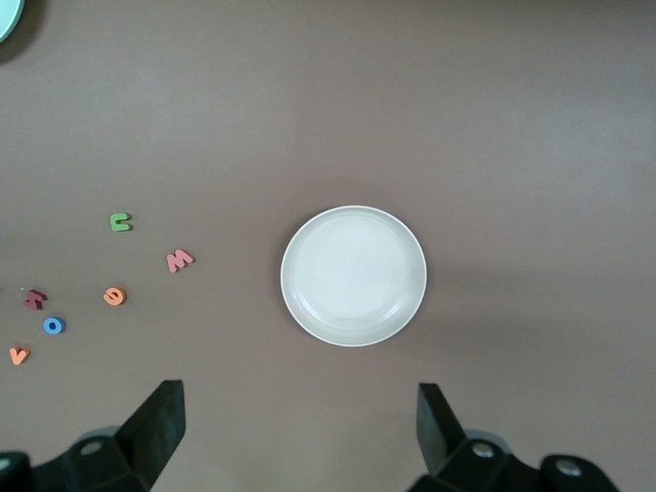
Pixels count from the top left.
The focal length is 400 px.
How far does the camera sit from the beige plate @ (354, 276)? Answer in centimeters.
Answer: Estimated at 55.7cm.
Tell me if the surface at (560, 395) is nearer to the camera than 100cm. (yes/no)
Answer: Yes.
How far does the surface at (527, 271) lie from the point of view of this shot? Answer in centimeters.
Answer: About 56.3cm from the camera.
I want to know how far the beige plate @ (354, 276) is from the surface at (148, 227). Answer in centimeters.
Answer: Just about 29.3cm.
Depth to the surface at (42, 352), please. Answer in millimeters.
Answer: Looks like 579mm.
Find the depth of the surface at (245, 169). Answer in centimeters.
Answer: It's roughly 53.2cm from the lens.
